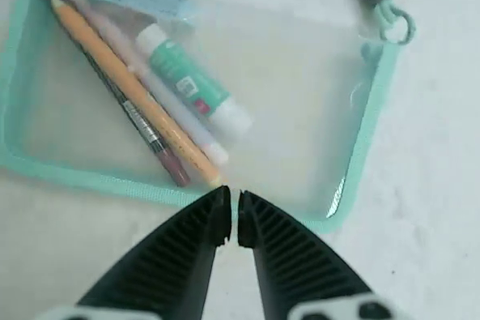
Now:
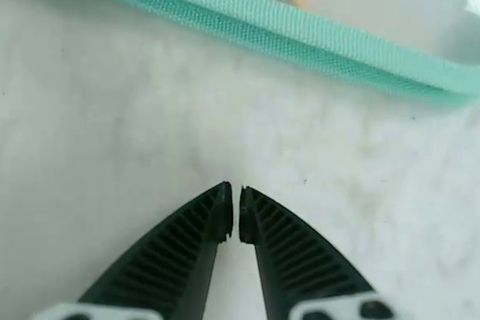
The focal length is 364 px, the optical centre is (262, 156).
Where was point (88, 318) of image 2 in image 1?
on the gripper
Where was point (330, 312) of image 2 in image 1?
on the gripper
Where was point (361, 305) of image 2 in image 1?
on the gripper
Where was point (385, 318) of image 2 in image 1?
on the gripper
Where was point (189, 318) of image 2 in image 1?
on the gripper
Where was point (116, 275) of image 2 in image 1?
on the gripper
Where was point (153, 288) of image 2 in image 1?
on the gripper
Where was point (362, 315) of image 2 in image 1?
on the gripper
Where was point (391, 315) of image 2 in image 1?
on the gripper
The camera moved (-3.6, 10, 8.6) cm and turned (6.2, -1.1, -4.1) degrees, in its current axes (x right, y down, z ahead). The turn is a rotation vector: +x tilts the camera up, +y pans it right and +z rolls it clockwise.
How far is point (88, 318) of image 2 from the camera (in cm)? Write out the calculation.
Match in image 1: it moves with the camera, so can't triangulate
Depth by eye ≈ 7.4 cm
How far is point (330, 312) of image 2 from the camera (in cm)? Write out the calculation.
Match in image 1: it moves with the camera, so can't triangulate
Depth by eye ≈ 7.7 cm
